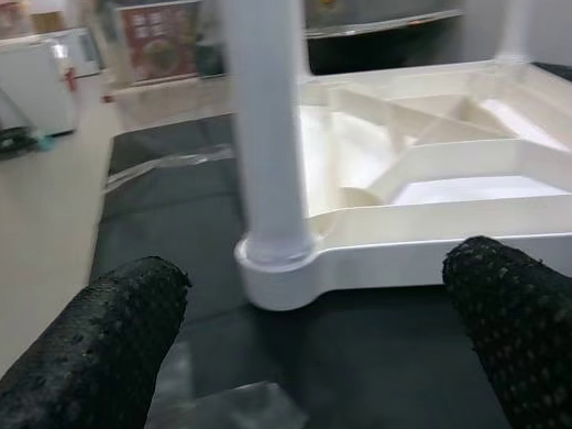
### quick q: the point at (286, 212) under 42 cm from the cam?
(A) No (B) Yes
(B) Yes

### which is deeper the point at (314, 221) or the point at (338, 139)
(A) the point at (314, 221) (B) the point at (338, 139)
(B) the point at (338, 139)

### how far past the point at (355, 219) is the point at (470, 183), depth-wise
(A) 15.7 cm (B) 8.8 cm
(B) 8.8 cm

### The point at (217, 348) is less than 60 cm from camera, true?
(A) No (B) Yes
(B) Yes

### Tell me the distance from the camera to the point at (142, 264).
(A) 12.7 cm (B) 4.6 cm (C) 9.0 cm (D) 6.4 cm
(C) 9.0 cm

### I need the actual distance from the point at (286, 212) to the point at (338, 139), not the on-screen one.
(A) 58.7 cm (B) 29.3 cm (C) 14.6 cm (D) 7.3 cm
(B) 29.3 cm

